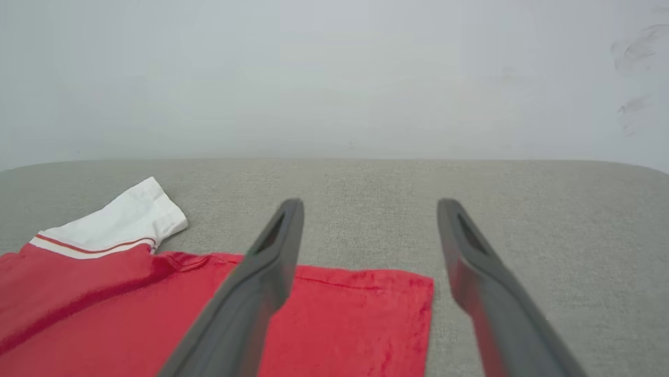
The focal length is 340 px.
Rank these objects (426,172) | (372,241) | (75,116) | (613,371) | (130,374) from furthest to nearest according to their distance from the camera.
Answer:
(75,116)
(426,172)
(372,241)
(130,374)
(613,371)

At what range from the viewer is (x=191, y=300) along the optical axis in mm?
292

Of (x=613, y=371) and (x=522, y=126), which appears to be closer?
(x=613, y=371)

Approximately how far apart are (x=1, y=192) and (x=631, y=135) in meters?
1.00

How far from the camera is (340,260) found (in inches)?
12.16

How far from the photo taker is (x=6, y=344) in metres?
0.28

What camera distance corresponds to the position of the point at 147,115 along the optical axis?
2.367ft

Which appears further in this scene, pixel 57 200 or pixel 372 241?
pixel 57 200

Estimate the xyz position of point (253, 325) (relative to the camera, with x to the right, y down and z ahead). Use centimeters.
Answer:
(-1.7, 2.8, 7.1)

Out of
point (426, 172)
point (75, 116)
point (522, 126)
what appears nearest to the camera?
point (426, 172)

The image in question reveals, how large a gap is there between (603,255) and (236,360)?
1.089ft

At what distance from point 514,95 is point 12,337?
0.66 meters

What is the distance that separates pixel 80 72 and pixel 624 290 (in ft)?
3.02

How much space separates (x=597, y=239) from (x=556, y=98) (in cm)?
32.2

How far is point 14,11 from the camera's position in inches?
26.29

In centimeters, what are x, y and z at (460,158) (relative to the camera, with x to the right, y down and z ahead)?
(23.3, -5.6, 61.2)

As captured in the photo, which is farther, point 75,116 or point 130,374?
point 75,116

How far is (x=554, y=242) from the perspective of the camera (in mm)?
293

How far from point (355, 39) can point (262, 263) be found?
537 millimetres

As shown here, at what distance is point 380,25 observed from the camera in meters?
0.53

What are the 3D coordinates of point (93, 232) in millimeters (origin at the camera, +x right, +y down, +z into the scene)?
(-262, 48, 390)

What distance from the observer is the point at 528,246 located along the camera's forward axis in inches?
11.57

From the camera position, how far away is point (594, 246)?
0.931ft
